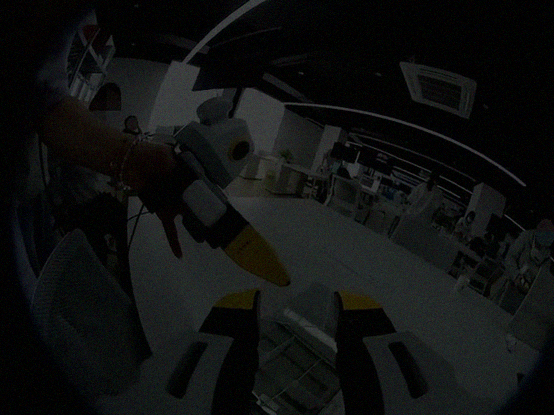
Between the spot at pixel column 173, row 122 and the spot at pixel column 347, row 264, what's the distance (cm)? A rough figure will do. About 411 centimetres
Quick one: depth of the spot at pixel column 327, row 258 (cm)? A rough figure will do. About 59 centimetres
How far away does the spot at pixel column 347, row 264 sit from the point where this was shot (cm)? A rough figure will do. About 59 centimetres
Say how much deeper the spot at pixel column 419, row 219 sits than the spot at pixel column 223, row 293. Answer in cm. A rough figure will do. About 159 centimetres
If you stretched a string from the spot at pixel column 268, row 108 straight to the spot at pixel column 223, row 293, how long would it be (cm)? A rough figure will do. About 542 centimetres
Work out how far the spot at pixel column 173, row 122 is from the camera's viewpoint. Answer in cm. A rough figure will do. About 294 centimetres
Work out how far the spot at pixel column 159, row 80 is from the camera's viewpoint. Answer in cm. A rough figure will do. About 227 centimetres
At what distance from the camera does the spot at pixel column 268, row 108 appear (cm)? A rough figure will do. About 471 centimetres
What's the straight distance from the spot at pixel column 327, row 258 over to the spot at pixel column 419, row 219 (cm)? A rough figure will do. About 201 centimetres
